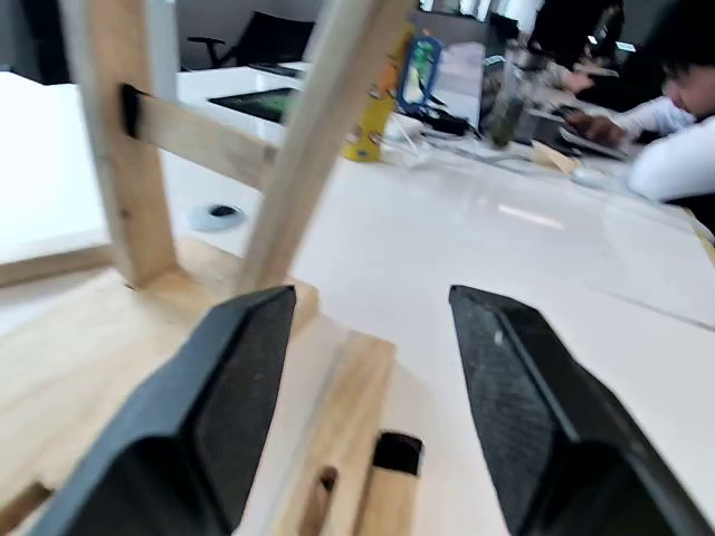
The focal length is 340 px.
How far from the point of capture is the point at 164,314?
0.221m

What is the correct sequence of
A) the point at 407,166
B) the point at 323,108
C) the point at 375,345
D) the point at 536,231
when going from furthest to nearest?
the point at 407,166, the point at 536,231, the point at 375,345, the point at 323,108

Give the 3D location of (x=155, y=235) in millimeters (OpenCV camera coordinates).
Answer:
(-141, -34, 231)

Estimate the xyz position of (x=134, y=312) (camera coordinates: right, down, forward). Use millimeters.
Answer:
(-148, 18, 220)

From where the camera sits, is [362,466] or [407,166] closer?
[362,466]

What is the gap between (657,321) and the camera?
1.068 feet

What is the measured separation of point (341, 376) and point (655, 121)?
3.690 ft

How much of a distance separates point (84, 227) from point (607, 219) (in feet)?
2.120

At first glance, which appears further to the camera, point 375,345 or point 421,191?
point 421,191

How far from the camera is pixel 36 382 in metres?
0.175

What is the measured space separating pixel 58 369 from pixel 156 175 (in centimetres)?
12.5

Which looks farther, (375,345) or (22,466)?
(375,345)

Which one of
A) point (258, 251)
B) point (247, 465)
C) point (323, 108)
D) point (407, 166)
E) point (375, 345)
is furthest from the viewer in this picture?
point (407, 166)

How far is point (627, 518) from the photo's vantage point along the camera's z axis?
0.048 metres

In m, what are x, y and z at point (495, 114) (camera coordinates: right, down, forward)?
(0.263, -0.340, 0.681)

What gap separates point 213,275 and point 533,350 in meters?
0.242

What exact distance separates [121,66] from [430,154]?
0.517 metres

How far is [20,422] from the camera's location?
15.8 centimetres

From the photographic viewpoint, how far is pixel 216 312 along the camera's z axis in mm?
75

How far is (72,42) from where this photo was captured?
17.3cm

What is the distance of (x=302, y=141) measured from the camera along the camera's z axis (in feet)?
0.481

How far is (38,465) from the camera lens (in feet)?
0.476
